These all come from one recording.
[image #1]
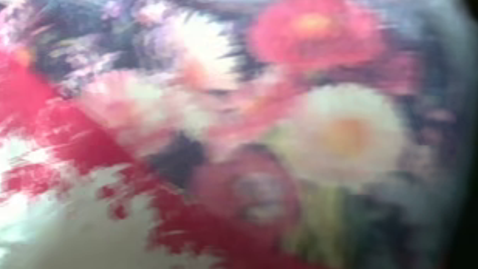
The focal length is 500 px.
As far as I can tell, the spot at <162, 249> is 0.064 metres from the camera.
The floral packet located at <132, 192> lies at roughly 0.066 metres from the camera.
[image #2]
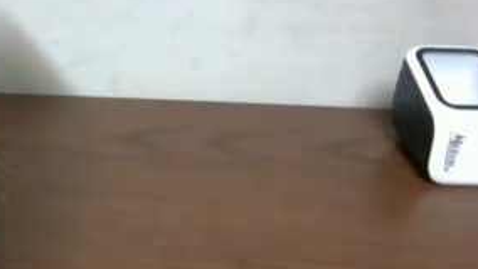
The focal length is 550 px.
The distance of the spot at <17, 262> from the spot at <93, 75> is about 0.296 metres.
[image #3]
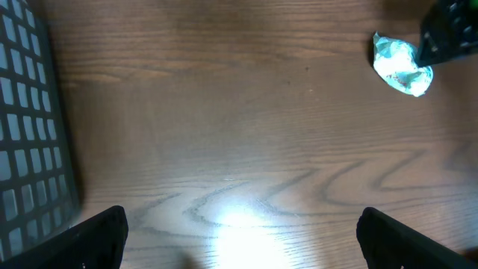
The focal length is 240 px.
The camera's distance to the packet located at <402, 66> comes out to 0.381 metres.
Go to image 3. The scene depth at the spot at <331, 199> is 0.395 metres.
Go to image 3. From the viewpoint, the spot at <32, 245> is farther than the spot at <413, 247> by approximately 0.169 metres.
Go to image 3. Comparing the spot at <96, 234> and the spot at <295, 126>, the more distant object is the spot at <295, 126>.
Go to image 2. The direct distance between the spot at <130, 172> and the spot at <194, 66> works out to 0.181 metres.
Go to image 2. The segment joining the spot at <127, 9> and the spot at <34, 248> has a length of 0.299 metres.
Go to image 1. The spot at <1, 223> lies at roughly 0.068 metres from the camera.
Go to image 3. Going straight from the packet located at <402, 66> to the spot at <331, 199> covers 0.240 metres.
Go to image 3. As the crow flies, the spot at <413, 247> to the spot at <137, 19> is 0.418 metres.
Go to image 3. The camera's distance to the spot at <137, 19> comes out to 0.366 metres.
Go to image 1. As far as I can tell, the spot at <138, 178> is 0.066 metres from the camera.
